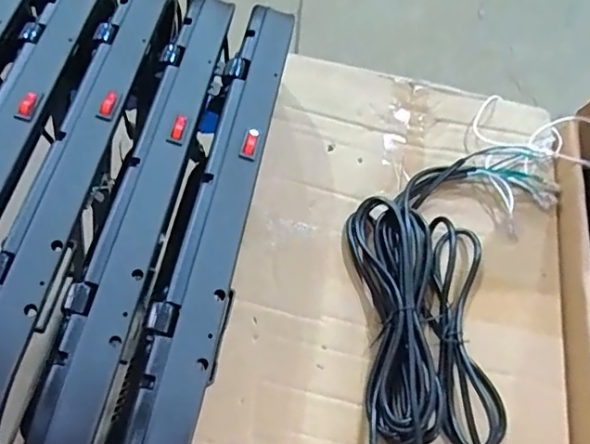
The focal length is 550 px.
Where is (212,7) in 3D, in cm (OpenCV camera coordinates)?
(-7.7, -20.0, 50.8)

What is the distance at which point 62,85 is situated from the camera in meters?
0.473

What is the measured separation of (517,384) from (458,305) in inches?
3.46

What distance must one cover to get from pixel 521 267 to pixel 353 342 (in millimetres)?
195

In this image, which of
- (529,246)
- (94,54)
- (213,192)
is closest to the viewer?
(213,192)

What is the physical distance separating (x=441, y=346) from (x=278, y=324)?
0.156m

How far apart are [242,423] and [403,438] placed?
0.142 m

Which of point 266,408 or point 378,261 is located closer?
point 266,408

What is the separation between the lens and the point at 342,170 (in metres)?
0.615

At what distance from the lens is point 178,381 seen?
0.355 meters

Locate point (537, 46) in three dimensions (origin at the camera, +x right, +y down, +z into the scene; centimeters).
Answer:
(88.4, -64.2, 212.2)

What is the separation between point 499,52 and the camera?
2124 mm

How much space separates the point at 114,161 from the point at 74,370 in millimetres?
176

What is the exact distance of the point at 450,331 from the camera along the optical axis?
1.766 feet

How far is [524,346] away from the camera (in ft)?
1.811

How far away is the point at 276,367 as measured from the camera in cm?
50.8

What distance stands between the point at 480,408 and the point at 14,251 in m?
0.422

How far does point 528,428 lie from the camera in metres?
0.520

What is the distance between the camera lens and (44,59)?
462mm

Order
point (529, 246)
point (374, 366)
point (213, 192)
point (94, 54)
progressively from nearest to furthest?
point (213, 192) < point (94, 54) < point (374, 366) < point (529, 246)

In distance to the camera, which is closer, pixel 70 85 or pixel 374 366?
pixel 70 85

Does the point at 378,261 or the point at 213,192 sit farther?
the point at 378,261

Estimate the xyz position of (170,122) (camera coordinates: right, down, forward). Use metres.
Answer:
(-0.102, -0.082, 0.439)
